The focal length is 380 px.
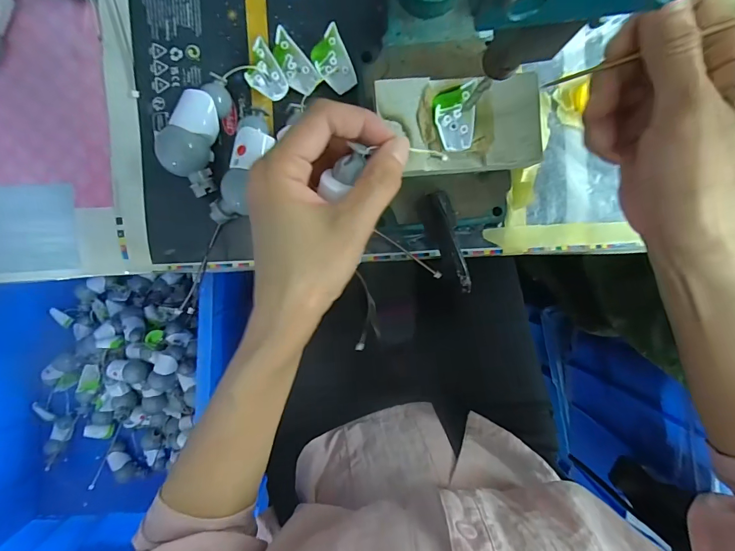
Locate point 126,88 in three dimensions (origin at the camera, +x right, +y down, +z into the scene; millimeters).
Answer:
(-191, -148, 301)

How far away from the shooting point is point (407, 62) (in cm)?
27.4

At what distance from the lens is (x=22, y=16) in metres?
0.30

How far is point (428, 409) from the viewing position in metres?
0.43

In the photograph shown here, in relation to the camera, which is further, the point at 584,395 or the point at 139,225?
the point at 584,395

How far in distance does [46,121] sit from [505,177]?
37.2cm

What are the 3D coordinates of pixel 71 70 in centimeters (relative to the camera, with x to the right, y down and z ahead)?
(-23.8, -16.5, 30.6)

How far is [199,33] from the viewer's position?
30.1 cm

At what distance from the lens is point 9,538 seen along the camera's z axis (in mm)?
658

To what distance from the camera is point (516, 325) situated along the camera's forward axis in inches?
19.43

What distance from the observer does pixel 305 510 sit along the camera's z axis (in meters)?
0.31

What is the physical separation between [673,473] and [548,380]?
0.995 ft

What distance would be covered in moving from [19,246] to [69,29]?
0.587 ft

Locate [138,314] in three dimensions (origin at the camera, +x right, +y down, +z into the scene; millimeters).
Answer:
(-380, 65, 631)

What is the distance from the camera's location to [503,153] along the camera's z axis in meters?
0.26

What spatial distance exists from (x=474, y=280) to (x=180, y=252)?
1.144 ft

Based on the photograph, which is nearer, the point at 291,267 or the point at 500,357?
the point at 291,267

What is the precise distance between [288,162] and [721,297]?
0.25 meters

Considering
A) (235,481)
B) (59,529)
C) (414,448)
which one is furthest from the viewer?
(59,529)

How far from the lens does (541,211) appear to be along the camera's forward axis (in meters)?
0.31

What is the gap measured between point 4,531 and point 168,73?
2.750 ft

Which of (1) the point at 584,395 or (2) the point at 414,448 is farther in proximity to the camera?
(1) the point at 584,395

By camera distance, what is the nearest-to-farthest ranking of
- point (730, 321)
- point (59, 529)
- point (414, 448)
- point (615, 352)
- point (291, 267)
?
point (291, 267), point (730, 321), point (414, 448), point (615, 352), point (59, 529)
